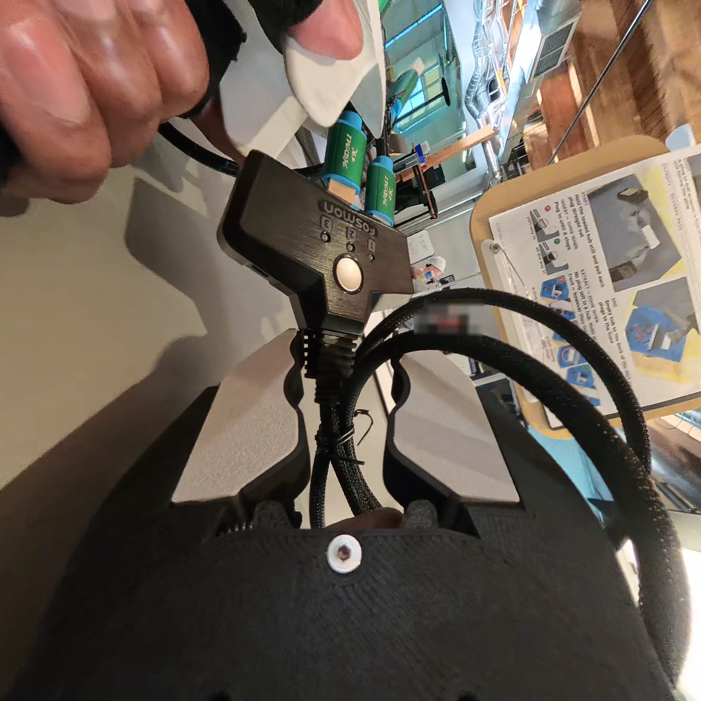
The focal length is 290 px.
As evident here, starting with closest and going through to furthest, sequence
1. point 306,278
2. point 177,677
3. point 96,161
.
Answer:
point 177,677
point 96,161
point 306,278

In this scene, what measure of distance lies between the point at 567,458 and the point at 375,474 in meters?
5.848

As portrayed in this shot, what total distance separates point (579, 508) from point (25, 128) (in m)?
0.127

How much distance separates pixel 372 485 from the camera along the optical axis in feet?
0.822

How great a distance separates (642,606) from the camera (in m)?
0.066

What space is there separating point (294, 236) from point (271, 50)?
78 millimetres

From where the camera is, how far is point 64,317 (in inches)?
3.56

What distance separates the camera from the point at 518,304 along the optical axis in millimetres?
105

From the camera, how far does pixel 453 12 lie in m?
4.826

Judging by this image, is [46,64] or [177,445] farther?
[177,445]

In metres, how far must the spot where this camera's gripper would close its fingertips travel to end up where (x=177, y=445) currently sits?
0.089

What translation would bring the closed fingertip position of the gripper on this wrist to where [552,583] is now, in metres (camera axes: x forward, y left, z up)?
(-0.095, -0.035, -0.048)

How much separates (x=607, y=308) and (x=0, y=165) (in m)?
0.485

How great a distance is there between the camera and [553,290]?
0.367m

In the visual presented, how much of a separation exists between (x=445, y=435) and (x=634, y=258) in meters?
0.436

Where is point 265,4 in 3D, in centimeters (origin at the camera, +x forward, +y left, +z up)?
(7.6, 2.2, 9.0)

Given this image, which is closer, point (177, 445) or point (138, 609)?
point (138, 609)

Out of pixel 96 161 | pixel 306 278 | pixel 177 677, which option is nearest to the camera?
pixel 177 677

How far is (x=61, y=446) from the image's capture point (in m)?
0.082

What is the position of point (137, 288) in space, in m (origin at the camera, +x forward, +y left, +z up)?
(0.113, 0.082, 0.024)

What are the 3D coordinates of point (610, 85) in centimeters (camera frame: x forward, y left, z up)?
(323.3, -285.5, 291.2)

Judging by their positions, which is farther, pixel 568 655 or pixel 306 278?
pixel 306 278

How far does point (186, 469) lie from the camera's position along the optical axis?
68 millimetres

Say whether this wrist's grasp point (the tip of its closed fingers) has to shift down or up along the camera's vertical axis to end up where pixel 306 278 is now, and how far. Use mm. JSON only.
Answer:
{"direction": "up", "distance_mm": 19}

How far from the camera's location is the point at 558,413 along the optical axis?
74 millimetres

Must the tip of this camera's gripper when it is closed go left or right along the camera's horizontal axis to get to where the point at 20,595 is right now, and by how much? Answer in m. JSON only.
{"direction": "left", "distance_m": 0.076}

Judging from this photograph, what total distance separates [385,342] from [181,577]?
8.5cm
